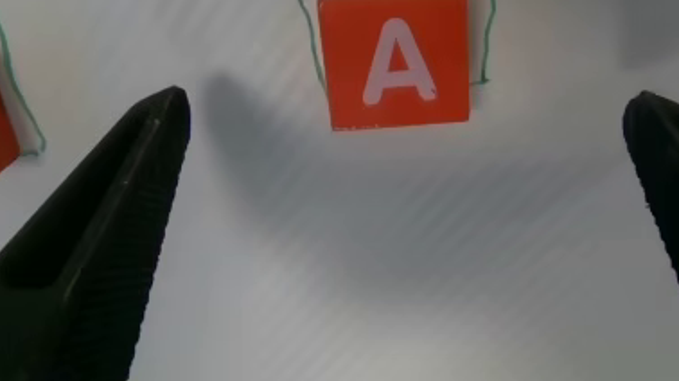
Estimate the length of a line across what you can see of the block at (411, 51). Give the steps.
Real span ≈ 2.9 cm
Edge pixels: (324, 58), (468, 47)
Apparent span = √((468 - 324)² + (58 - 47)²) = 144 px
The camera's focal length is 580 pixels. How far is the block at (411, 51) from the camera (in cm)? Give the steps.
Depth = focal length · real span / apparent span = 580 · 2.9 / 144 = 11.7 cm
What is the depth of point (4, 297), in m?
0.07
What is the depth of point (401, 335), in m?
0.17
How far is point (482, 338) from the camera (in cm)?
16.5
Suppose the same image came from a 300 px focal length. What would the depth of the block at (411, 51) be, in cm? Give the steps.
Depth = focal length · real span / apparent span = 300 · 2.9 / 144 = 6.0 cm
